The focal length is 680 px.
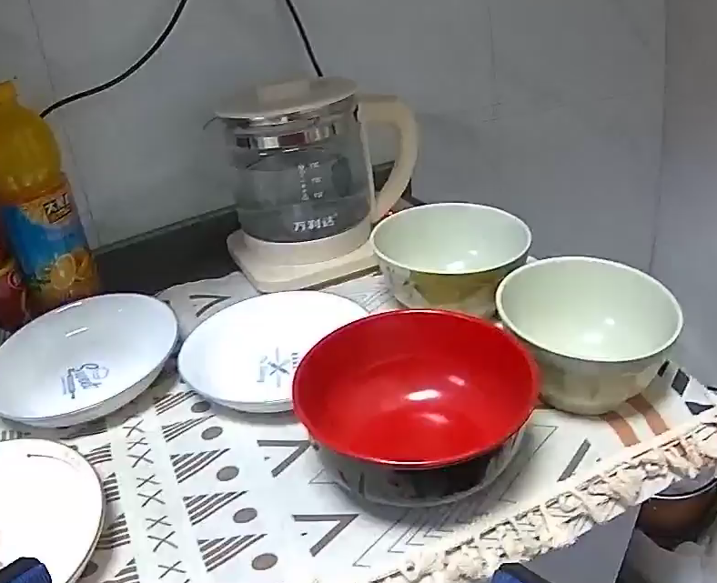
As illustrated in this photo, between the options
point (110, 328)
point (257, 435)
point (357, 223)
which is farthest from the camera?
point (357, 223)

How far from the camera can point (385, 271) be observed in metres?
0.60

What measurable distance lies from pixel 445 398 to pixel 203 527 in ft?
0.65

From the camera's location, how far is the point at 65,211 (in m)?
0.64

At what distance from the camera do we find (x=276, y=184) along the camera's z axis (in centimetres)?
65.8

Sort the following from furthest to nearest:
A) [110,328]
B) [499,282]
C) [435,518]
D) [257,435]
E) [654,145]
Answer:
1. [654,145]
2. [110,328]
3. [499,282]
4. [257,435]
5. [435,518]

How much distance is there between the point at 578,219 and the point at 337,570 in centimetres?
85.7

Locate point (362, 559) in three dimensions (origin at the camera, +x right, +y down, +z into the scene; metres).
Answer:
(0.005, 0.168, 0.405)

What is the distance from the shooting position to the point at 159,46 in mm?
684

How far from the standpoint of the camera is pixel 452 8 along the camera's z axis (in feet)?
2.74

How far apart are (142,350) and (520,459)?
0.36m

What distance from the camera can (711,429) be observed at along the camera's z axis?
489mm

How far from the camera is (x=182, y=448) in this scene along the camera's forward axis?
0.50m

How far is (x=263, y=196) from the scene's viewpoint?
66.7cm

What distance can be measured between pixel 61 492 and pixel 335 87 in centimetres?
45.9

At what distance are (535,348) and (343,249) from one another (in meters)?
0.29

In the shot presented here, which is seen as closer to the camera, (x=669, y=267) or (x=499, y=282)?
(x=499, y=282)

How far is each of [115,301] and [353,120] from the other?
303mm

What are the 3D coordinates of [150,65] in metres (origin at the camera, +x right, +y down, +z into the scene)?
(-0.220, -0.257, 0.699)

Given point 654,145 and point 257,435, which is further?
point 654,145

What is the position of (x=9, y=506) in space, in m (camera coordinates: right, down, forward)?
(-0.267, 0.159, 0.451)

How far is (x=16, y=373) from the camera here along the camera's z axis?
589 millimetres
